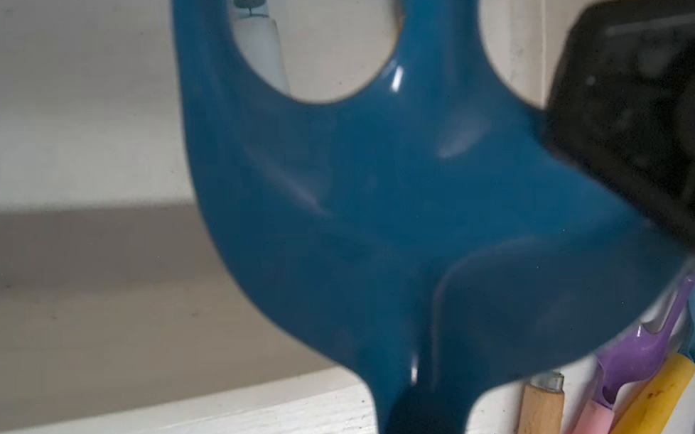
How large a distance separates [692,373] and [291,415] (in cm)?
26.0

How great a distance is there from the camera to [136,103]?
0.21 metres

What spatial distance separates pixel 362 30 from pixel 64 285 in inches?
6.53

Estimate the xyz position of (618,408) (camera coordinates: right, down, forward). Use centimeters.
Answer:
(18.1, 11.9, 28.8)

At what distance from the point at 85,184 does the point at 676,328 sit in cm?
35.2

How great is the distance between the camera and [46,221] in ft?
0.68

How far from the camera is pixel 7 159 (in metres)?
0.20

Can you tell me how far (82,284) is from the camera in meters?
0.21

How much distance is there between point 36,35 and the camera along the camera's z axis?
207mm

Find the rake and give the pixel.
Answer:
(405,202)

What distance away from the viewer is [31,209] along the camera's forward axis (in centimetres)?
20.7

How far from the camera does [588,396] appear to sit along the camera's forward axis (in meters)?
0.28

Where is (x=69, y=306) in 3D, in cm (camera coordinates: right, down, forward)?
(-10.9, 3.5, 20.8)

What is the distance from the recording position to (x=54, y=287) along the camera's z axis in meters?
0.21
